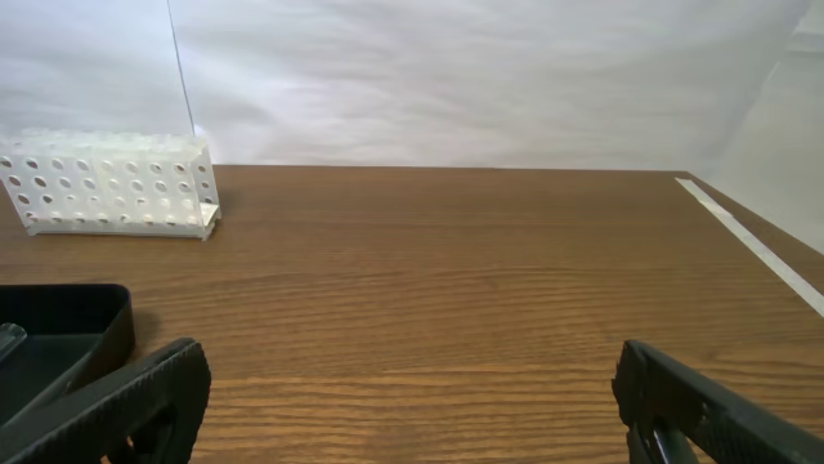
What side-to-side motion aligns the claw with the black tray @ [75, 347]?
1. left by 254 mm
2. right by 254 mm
1. left by 254 mm
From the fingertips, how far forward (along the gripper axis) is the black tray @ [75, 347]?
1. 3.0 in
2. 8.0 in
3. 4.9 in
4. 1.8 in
3. 4.9 in
